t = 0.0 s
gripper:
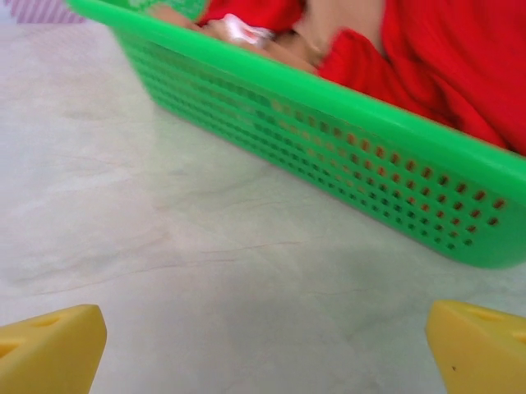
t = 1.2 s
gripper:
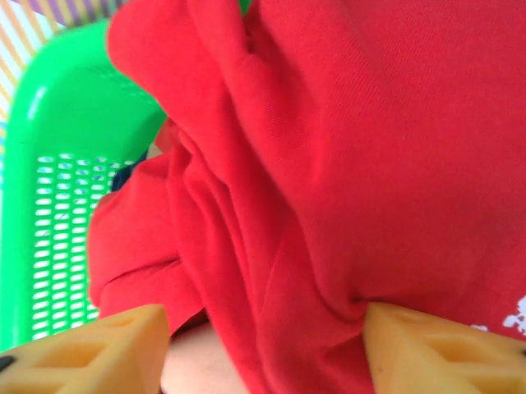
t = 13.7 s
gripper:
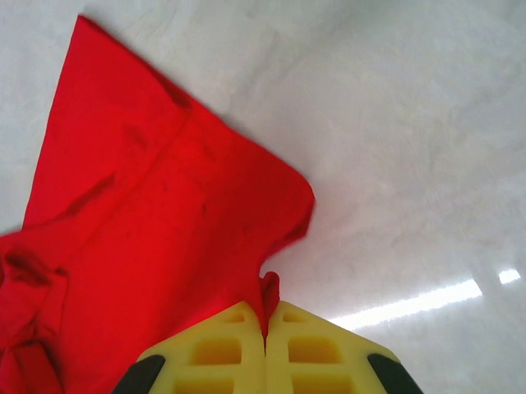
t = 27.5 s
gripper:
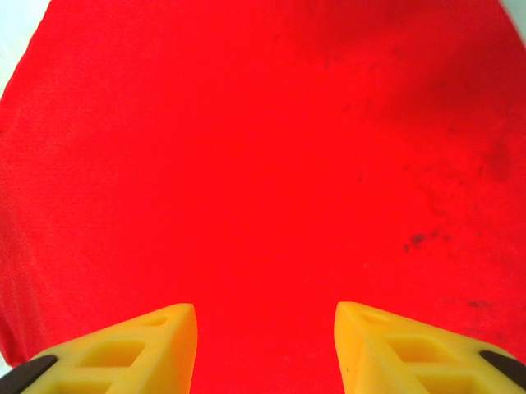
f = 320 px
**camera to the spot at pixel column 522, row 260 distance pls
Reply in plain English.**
Somewhere near 0.132 meters.

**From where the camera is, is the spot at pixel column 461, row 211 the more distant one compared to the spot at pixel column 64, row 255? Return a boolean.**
False

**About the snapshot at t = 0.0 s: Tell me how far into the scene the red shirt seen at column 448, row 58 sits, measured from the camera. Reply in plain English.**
Maybe 0.153 meters.

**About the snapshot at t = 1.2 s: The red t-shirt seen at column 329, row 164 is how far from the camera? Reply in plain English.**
Maybe 0.078 meters.

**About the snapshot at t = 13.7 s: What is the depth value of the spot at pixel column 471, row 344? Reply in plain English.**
About 0.202 meters.

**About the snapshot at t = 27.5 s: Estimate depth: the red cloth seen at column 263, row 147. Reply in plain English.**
Around 0.195 meters.

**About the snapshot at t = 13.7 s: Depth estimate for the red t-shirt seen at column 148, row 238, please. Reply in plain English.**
It's 0.278 meters away.

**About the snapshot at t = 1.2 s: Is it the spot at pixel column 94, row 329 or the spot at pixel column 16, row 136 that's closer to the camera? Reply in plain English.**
The closer one is the spot at pixel column 94, row 329.

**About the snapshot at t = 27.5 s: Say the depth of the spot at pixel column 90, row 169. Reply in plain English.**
It's 0.280 meters away.

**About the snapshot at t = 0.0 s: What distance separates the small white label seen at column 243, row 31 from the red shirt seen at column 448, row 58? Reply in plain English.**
About 0.109 meters apart.

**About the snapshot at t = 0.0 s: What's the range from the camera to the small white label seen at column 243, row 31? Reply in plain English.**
Looks like 0.186 meters.

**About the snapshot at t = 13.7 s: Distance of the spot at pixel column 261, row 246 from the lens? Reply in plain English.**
Depth: 0.238 meters.

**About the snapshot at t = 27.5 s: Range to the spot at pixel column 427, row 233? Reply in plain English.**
About 0.148 meters from the camera.

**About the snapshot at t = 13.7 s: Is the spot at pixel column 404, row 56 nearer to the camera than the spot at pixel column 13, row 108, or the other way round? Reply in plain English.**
the spot at pixel column 404, row 56

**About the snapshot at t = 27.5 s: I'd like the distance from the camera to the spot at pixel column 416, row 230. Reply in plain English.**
I'd estimate 0.150 meters.

